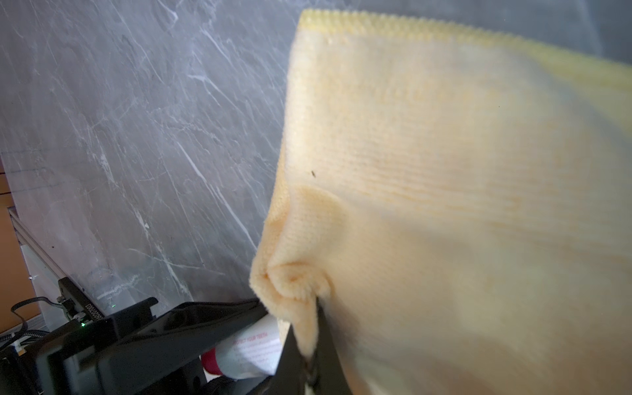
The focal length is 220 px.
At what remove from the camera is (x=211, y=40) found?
118mm

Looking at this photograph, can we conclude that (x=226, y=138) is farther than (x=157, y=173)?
No

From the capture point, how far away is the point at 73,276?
13.32 inches

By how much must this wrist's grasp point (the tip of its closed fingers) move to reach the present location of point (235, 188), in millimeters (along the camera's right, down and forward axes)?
(-46, -53, 41)

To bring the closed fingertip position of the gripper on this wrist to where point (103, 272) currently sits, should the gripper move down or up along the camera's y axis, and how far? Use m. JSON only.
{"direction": "down", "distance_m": 0.042}

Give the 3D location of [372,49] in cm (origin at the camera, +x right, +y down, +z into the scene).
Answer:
(1.9, -4.1, 6.8)

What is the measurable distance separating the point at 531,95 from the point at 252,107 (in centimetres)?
10.8

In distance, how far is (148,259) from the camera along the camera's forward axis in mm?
210

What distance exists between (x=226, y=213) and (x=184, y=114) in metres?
0.064

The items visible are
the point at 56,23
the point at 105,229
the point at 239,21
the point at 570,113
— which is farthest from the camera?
the point at 105,229

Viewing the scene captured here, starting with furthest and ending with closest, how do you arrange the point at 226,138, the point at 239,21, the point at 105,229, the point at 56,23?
the point at 105,229, the point at 56,23, the point at 226,138, the point at 239,21

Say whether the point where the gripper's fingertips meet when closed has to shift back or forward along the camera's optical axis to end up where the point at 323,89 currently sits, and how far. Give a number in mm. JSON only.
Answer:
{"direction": "back", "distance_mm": 21}

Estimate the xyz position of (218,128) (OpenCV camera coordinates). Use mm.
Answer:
(-53, -35, 130)

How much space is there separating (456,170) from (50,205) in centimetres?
46.6

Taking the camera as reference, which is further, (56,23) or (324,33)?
(56,23)

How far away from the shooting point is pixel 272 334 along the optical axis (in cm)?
11.1

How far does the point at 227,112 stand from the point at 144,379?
0.439ft

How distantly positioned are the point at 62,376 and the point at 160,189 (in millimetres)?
108

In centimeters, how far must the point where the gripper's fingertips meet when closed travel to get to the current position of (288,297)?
1.6

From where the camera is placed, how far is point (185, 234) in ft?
0.562

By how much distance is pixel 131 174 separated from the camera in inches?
7.34

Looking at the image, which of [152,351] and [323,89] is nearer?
[323,89]

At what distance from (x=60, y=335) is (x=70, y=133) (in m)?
0.198

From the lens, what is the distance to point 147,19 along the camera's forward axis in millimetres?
135

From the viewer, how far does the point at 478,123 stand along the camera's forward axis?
0.064 m

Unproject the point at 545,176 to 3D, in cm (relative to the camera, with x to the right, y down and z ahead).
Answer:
(6.7, -0.4, 6.3)

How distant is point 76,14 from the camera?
0.168 metres
